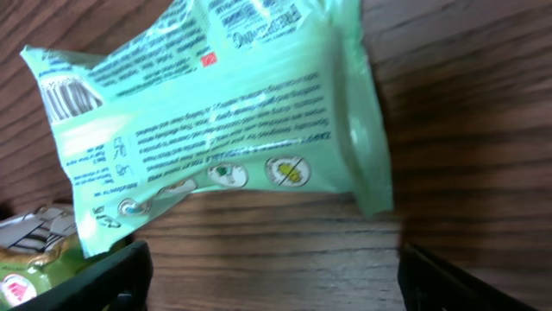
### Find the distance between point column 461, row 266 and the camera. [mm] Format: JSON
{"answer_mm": 95}

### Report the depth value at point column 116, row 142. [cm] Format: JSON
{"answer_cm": 9}

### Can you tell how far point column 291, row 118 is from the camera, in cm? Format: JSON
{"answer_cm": 7}

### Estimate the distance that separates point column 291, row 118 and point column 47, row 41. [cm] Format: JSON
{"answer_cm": 13}

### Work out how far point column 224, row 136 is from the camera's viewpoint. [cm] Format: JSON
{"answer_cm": 8}

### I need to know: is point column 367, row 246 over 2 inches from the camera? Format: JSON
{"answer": true}

